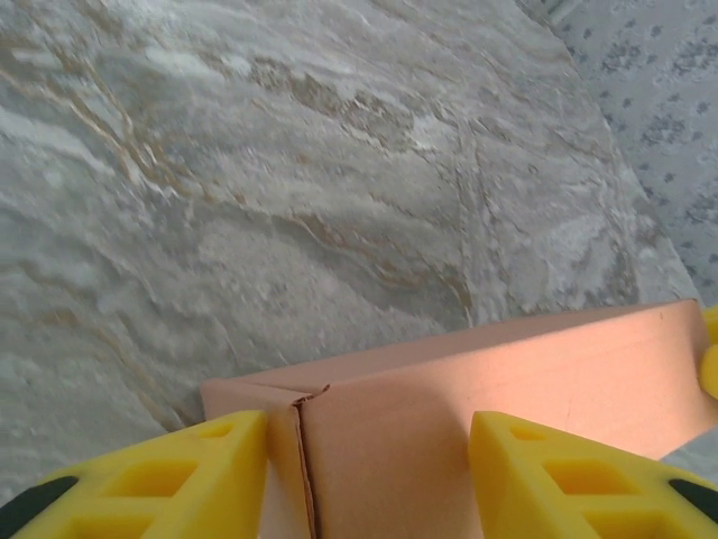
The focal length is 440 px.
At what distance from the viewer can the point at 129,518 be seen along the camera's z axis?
58mm

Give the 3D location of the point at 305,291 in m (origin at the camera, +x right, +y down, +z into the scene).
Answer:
(-0.029, 0.010, 0.215)

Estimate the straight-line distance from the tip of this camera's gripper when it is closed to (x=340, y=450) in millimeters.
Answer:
13

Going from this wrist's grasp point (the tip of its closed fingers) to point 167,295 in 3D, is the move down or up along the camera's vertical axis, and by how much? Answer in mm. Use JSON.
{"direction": "up", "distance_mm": 25}

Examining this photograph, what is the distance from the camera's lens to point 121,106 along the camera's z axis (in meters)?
0.20

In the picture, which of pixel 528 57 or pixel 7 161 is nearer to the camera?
pixel 7 161

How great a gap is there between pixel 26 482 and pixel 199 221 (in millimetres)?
112

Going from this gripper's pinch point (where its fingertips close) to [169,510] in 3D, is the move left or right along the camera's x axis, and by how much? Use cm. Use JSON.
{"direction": "left", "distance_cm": 2.7}

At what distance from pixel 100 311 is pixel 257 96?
145mm

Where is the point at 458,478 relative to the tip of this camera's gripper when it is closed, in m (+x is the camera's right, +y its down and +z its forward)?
(0.019, 0.009, 0.000)

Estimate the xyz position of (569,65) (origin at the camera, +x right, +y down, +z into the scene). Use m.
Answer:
(0.260, -0.260, 0.554)

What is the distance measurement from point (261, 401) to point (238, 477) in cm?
2.3

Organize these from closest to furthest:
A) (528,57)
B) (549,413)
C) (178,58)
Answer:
(549,413)
(178,58)
(528,57)

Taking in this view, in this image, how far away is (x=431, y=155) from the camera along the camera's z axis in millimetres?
315

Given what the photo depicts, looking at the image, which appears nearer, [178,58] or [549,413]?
[549,413]

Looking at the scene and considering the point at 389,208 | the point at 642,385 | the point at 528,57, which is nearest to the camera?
the point at 642,385

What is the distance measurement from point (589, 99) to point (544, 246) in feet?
1.00

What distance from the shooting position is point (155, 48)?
0.22 m

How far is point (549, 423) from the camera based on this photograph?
109 millimetres

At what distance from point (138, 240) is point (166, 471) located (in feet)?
0.43

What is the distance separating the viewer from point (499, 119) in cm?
39.4

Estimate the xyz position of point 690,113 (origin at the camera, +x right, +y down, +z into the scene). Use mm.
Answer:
(406, -195, 542)

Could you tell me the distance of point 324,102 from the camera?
0.27 metres

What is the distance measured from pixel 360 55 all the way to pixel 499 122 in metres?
0.15

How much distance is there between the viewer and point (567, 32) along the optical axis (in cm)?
63.7

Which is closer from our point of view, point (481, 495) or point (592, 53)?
point (481, 495)

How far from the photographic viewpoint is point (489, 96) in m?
0.40
